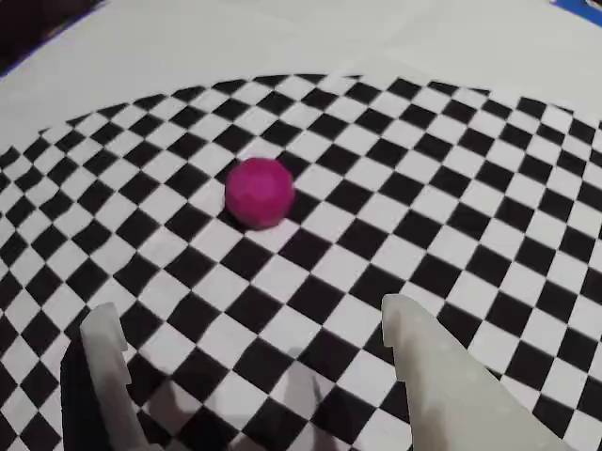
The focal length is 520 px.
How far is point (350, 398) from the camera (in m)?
0.20
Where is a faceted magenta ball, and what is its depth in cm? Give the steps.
Position in the image: (260, 190)
Opposite edges: (235, 168), (284, 216)
Span in pixels = √((284 − 235)² + (216 − 168)²) = 69 px
Physical span ≈ 3.3 cm
Distance = focal length × physical span / span in pixels = 520 × 3.3 / 69 = 24.9 cm
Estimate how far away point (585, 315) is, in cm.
22.5
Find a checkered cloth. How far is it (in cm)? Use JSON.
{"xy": [450, 196], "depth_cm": 27.2}
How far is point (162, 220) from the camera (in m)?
0.26
